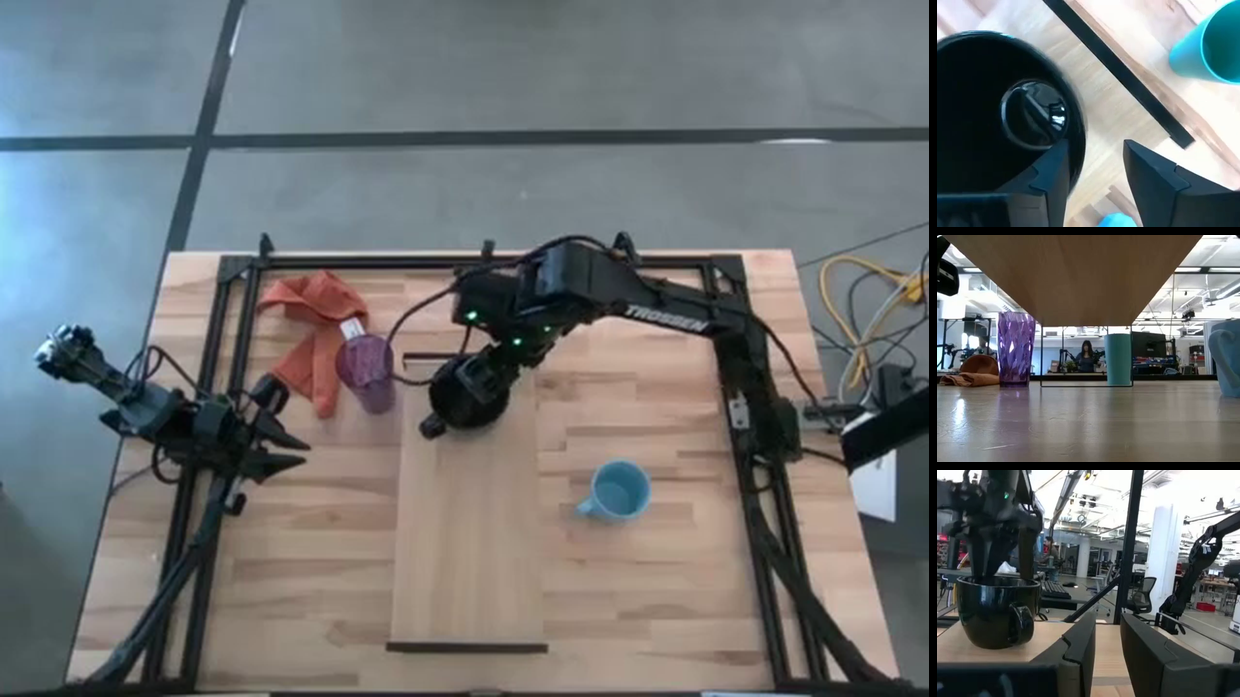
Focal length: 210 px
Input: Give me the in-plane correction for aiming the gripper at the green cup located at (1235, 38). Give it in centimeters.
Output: 16.9 cm to the right, 5.5 cm up.
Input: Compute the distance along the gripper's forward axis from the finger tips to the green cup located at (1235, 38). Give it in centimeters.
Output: 16.1 cm.
